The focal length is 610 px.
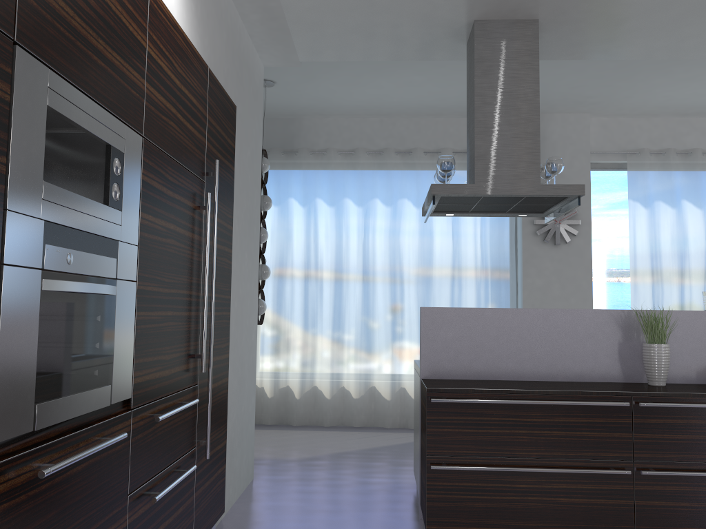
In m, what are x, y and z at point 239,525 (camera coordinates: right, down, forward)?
(-0.67, 1.54, 3.59)

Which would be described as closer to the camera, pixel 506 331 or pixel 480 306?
pixel 506 331

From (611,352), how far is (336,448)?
285 centimetres

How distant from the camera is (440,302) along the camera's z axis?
6.77 m

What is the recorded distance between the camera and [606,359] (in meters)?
3.76

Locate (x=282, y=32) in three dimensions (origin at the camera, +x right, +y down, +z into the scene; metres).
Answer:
(-0.49, -1.62, 4.26)

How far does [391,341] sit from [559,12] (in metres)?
3.83

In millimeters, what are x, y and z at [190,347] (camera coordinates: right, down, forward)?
(-759, 389, 2859)

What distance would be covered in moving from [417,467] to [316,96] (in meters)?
3.95

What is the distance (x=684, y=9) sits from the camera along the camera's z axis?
12.7 ft

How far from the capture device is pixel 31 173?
61.0 inches

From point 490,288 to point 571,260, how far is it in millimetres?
919

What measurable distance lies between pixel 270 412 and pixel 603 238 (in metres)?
4.22

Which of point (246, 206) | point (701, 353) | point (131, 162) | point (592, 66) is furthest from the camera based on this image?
point (592, 66)

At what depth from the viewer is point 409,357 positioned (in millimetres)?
6730

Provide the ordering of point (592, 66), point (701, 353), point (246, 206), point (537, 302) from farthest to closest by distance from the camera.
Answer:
point (537, 302)
point (592, 66)
point (246, 206)
point (701, 353)

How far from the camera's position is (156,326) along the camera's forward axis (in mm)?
2427

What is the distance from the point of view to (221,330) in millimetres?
3414

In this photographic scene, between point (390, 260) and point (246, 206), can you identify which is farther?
point (390, 260)

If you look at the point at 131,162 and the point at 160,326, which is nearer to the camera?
the point at 131,162

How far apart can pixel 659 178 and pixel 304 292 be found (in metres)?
4.14

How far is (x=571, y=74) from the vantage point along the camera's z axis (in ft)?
18.7

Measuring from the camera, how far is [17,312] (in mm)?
1497
